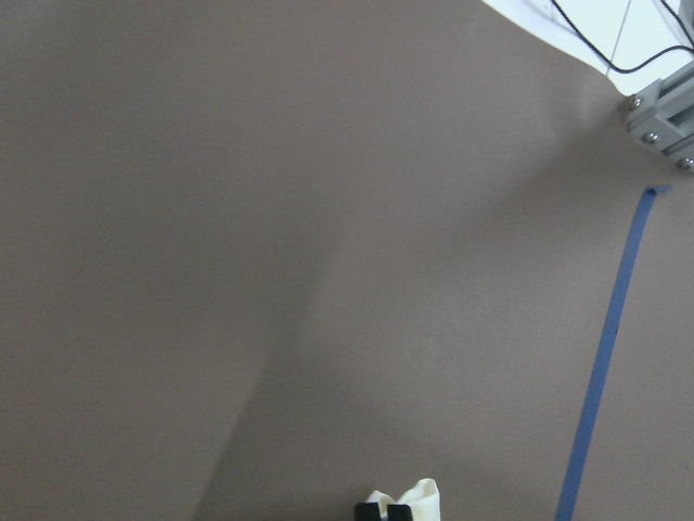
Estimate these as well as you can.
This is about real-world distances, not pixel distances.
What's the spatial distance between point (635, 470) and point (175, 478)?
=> Around 24.9 centimeters.
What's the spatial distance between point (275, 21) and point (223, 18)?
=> Around 3.0 centimeters.
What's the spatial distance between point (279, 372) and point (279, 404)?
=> Around 1.5 centimeters.
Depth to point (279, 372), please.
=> I'd estimate 24.2 centimeters.
